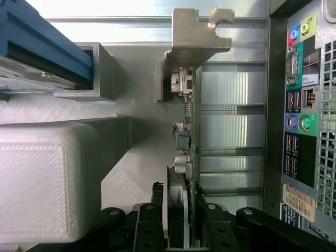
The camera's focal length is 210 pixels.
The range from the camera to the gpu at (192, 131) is 4.7 inches.
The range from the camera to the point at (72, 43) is 4.5 inches.
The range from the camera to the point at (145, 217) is 3.7 inches.
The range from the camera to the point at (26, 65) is 3.2 inches.
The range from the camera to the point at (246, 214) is 3.9 inches.
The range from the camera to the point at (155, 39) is 7.3 inches.
